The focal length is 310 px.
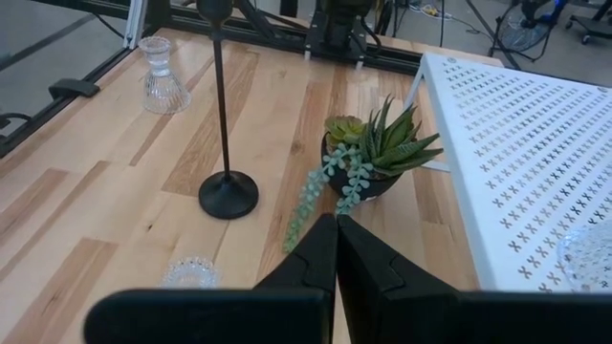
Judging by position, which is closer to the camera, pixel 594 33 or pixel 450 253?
pixel 450 253

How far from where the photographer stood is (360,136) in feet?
1.112

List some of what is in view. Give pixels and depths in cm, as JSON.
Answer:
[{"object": "white stand", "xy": [517, 143], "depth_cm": 24.8}, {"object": "green plant", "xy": [368, 157], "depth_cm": 32.6}]

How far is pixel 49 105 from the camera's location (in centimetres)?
41.9

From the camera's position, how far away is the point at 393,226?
36.5 cm

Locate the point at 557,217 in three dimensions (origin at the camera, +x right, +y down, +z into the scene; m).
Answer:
(0.161, 0.027, 0.198)

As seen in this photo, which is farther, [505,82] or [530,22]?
[530,22]

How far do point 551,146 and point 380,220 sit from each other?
0.179 meters

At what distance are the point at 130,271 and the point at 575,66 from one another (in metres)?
3.813

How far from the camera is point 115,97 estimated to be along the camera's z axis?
0.452 m

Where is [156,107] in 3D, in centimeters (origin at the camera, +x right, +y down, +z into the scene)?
(-21.4, -9.6, 44.3)

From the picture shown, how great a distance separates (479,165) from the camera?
221mm

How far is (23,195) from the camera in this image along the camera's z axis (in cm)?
32.4

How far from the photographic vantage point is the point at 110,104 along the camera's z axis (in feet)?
1.445

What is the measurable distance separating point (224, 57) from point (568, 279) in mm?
571

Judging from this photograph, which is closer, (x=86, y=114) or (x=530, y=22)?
(x=86, y=114)

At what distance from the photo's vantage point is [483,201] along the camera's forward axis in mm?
197

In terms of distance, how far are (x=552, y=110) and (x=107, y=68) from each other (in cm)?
60.2
